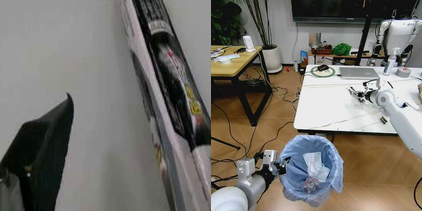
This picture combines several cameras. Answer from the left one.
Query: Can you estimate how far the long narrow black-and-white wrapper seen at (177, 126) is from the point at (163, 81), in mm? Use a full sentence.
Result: The long narrow black-and-white wrapper seen at (177, 126) lies at a distance from the point at (163, 81) of about 23 millimetres.
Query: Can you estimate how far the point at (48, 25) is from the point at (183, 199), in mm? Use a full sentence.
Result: The point at (48, 25) lies at a distance from the point at (183, 199) of about 159 millimetres.
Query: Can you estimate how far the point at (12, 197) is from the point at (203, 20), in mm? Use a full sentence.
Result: The point at (12, 197) lies at a distance from the point at (203, 20) of about 161 millimetres.
